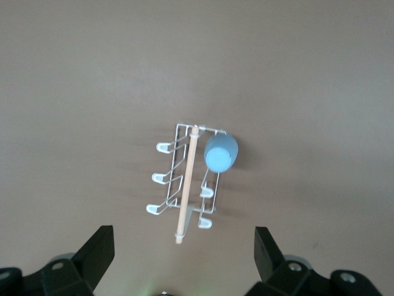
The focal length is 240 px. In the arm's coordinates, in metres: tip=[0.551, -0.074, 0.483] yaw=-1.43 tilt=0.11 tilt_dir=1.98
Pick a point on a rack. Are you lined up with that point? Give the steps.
Rack: at (184, 185)
Spot straight below the gripper: (210, 162)
Offset right in the picture ≈ -0.052 m
Offset up in the picture ≈ -0.045 m
Picture right, in the arm's axes = (cos(yaw), sin(yaw)) = (cos(-1.43), sin(-1.43)) = (0.140, -0.990)
Picture up, in the arm's axes = (-sin(yaw), cos(yaw)) = (0.990, 0.140)
Move = offset right × picture right + offset up × picture up = -0.052 × (0.140, -0.990) + (-0.045) × (0.990, 0.140) = (-0.052, 0.045) m
Goal = tip + move = (0.551, -0.074) + (-0.052, 0.045) = (0.499, -0.029) m
Length of the move = √((-0.052)² + 0.045²) = 0.069 m
Lined up (within 0.02 m)? 0.069 ≥ 0.02, so no
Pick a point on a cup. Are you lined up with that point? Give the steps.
Cup: at (220, 153)
Spot straight below the gripper: (210, 162)
Offset right in the picture ≈ 0.019 m
Offset up in the picture ≈ 0.019 m
Picture right, in the arm's axes = (cos(yaw), sin(yaw)) = (cos(-1.43), sin(-1.43)) = (0.140, -0.990)
Picture up, in the arm's axes = (-sin(yaw), cos(yaw)) = (0.990, 0.140)
Move = offset right × picture right + offset up × picture up = 0.019 × (0.140, -0.990) + 0.019 × (0.990, 0.140) = (0.021, -0.016) m
Goal = tip + move = (0.551, -0.074) + (0.021, -0.016) = (0.572, -0.090) m
Length of the move = √(0.021² + (-0.016)²) = 0.026 m
Lined up (within 0.02 m)? 0.026 ≥ 0.02, so no
